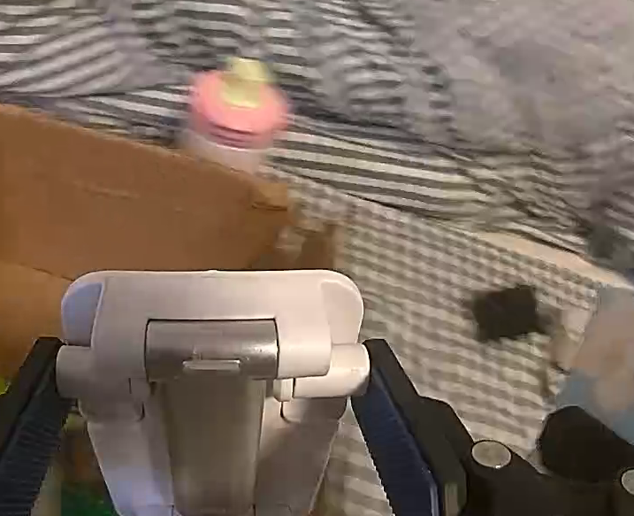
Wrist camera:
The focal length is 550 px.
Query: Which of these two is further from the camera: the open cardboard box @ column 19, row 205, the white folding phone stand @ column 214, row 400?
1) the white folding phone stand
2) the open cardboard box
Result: 2
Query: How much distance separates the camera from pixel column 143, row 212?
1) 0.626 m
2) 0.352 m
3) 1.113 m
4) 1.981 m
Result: 2
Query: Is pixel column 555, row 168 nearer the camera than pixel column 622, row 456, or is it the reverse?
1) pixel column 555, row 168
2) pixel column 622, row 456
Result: 2
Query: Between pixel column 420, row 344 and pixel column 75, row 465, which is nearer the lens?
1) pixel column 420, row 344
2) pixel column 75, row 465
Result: 2
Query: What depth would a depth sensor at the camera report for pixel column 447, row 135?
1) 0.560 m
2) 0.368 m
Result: 1
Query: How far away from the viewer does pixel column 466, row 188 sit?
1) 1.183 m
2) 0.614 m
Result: 2
